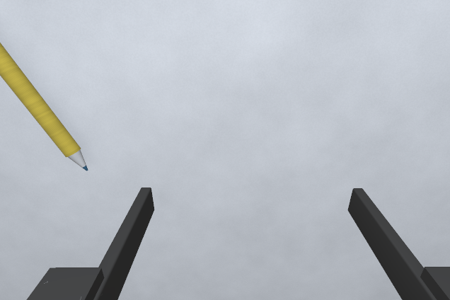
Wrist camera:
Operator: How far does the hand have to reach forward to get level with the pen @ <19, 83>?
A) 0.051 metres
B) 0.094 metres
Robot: A) 0.051 metres
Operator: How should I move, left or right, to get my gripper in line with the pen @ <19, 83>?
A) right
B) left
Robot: B) left
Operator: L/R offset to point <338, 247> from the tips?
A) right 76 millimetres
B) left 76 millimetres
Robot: A) right 76 millimetres
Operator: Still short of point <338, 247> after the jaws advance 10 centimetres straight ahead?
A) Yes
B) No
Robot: B) No
